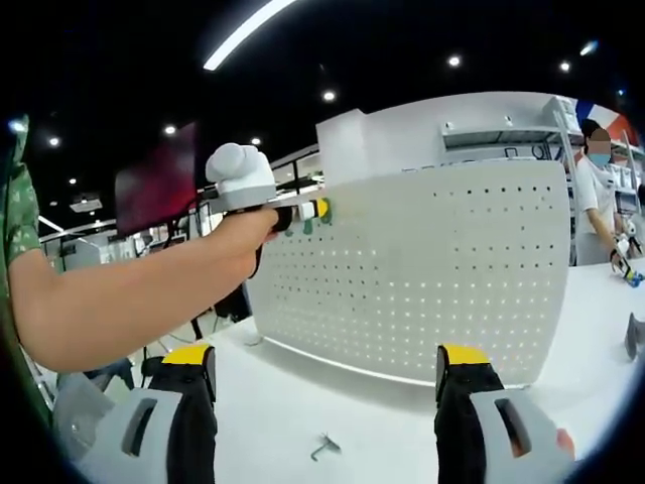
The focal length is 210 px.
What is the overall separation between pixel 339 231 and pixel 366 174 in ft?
7.92

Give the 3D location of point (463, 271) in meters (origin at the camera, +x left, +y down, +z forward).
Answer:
(-0.192, 0.031, 0.253)

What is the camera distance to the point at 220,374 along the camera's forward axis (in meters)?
0.40

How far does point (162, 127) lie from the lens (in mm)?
2241

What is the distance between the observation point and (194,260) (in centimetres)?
16.5

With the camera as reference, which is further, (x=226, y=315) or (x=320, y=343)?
(x=226, y=315)

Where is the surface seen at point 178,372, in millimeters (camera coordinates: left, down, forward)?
(69, 58, 70)

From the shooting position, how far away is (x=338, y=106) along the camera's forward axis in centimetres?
277.8

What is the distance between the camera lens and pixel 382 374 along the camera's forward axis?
14.27 inches

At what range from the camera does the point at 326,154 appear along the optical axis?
281.1 centimetres

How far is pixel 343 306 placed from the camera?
38.7cm

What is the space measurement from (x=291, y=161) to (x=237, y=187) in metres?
4.35

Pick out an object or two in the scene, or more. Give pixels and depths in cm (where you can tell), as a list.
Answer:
- white table [292,404]: 31.4 cm
- white pegboard [424,282]: 29.0 cm
- green hook [327,218]
- small metal hook [325,446]

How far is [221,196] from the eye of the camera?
0.20 meters

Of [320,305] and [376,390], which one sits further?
[320,305]

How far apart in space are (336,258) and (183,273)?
0.855 feet

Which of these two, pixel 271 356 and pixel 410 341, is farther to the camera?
pixel 271 356

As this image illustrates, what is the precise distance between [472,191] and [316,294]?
13.10 inches
